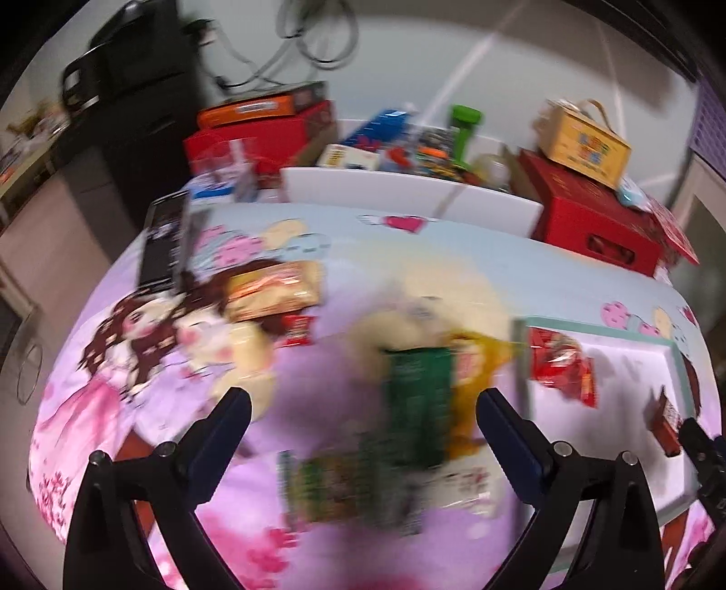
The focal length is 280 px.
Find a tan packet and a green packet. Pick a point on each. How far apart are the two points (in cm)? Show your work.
Tan packet: at (272, 290), depth ≈ 24.7 cm
Green packet: at (418, 400), depth ≈ 15.7 cm
Offset in the image plane ≈ 13.6 cm
Depth offset = 24.7 - 15.7 = 9.0 cm
Distance = sqrt(offset in the image plane^2 + depth offset^2) = sqrt(13.6^2 + 9.0^2) = 16.3 cm
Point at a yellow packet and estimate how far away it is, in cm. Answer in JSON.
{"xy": [472, 376], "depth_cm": 18.4}
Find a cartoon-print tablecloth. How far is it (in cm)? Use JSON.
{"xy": [135, 363], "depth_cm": 22.6}
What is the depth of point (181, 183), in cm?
51.4
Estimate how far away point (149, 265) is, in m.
0.29
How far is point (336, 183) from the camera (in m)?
0.39
